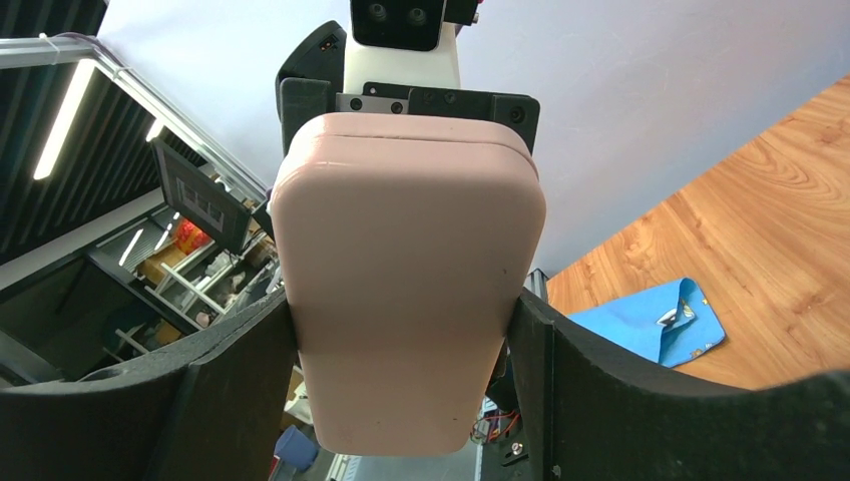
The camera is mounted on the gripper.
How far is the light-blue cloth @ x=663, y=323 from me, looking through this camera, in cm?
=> About 49.5 centimetres
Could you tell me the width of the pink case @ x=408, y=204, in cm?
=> About 6.5 centimetres
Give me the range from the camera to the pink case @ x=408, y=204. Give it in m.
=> About 0.101 metres
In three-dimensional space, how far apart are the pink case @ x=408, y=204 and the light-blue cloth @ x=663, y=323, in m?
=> About 0.496 metres
